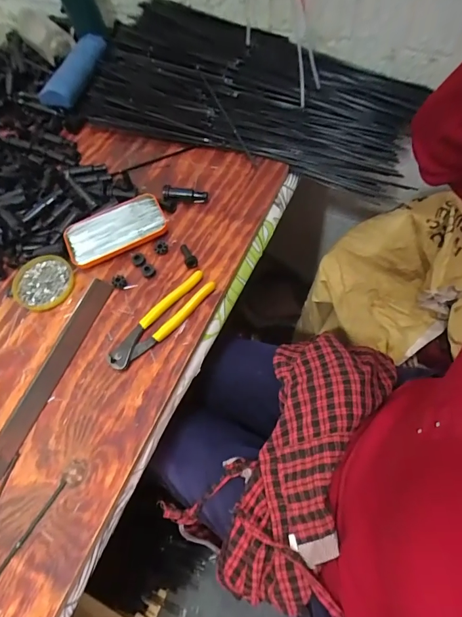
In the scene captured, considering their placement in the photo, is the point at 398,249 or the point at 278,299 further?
the point at 278,299

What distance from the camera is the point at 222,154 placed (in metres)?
0.631

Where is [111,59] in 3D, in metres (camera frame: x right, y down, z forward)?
(-0.214, -0.447, 0.688)

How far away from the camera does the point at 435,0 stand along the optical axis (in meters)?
0.543

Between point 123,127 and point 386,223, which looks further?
point 386,223

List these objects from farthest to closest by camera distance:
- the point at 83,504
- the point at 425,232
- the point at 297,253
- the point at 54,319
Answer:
the point at 297,253 → the point at 425,232 → the point at 54,319 → the point at 83,504

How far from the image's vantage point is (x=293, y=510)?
44.1 cm

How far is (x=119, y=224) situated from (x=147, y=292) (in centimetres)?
12.6

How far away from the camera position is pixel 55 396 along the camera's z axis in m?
0.468

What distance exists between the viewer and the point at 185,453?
1.782ft

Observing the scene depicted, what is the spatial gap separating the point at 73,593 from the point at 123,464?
0.451 ft

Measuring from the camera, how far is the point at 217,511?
509mm

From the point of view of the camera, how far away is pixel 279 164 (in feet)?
1.996

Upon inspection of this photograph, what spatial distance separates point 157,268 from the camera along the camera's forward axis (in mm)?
539

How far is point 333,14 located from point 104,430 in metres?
0.703

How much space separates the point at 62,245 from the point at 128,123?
260 mm

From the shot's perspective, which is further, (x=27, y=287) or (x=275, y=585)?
(x=27, y=287)

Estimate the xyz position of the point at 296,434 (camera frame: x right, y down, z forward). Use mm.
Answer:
(84, 161, 473)

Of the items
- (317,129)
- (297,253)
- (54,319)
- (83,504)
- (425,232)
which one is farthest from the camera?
(297,253)

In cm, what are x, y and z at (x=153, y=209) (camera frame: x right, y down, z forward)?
(-11.6, -14.8, 56.7)

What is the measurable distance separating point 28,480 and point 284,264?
989mm

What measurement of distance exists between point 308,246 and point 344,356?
743 millimetres

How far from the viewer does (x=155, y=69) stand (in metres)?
0.677
